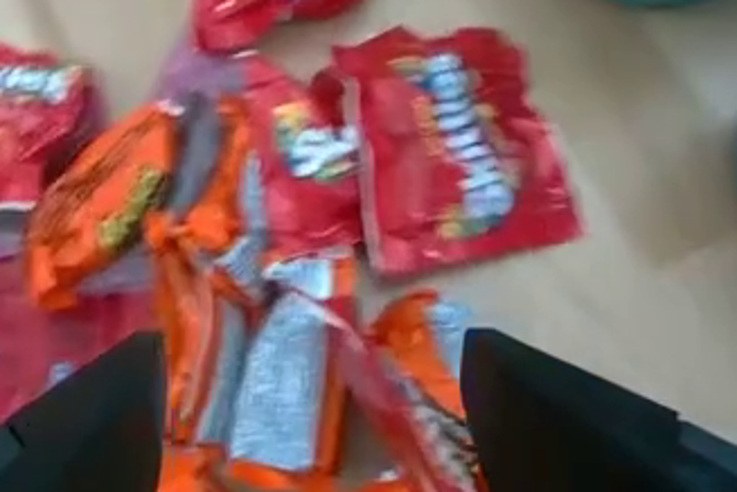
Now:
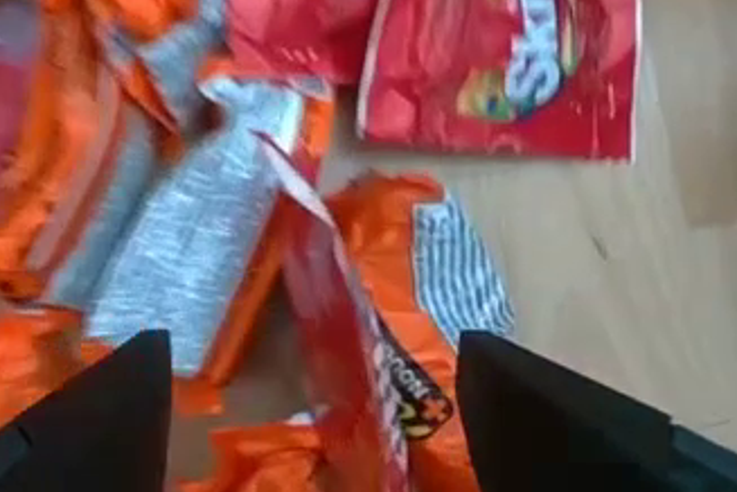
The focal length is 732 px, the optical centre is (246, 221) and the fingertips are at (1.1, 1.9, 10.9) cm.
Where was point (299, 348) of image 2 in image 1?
[379, 433]
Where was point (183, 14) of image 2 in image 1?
[239, 230]
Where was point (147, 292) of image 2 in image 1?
[263, 416]
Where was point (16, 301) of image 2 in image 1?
[178, 444]
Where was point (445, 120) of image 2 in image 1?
[438, 246]
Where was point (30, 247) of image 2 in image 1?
[179, 406]
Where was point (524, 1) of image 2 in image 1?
[461, 153]
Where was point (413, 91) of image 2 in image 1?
[407, 234]
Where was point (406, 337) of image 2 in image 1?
[447, 401]
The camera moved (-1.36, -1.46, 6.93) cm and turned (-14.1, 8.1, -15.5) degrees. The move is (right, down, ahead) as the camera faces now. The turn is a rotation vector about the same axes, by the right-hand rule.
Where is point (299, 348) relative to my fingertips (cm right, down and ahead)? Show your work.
In image 1: (379, 433)
Lens distortion: small
With the camera's turn undone = (379, 433) rotated by (14.1, -8.1, 15.5) degrees = (237, 260)
Disparity in y = 260 - 348 = -88 px
Pixels from centre = 260 - 221 = 39 px
Depth = (focal length × move down - pixels from centre × move ahead) / disparity = (732 × (-1.46) - 39 × 6.93) / (-88) = (-1068.72 - 270.27) / (-88) = -1338.99 / (-88) = 15.2 cm
Right of the camera = (x - centre x) × depth / focal length = (299 - 246) × 15.2 / 732 = 1.1 cm
Down from the camera = (y - centre y) × depth / focal length = (348 - 221) × 15.2 / 732 = 2.6 cm
Offset = (right, down, depth) - fingertips = (1.1, 2.6, 15.2) - (1.1, 1.9, 10.9) = (0.0, 0.7, 4.3) cm
Between the fingers? no
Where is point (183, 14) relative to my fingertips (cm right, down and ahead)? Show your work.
In image 1: (239, 230)
Lens distortion: small
With the camera's turn undone = (239, 230) rotated by (14.1, -8.1, 15.5) degrees = (157, 31)
Disparity in x = 157 - 183 = -26 px
Pixels from centre = 157 - 246 = -89 px
Depth = (focal length × move right - pixels from centre × move ahead) / disparity = (732 × (-1.36) - (-89) × 6.93) / (-26) = (-995.52 - (-616.77)) / (-26) = -378.75 / (-26) = 14.6 cm
Right of the camera = (x - centre x) × depth / focal length = (183 - 246) × 14.6 / 732 = -1.3 cm
Down from the camera = (y - centre y) × depth / focal length = (14 - 221) × 14.6 / 732 = -4.1 cm
Offset = (right, down, depth) - fingertips = (-1.3, -4.1, 14.6) - (1.1, 1.9, 10.9) = (-2.4, -6.0, 3.7) cm
Between the fingers? no
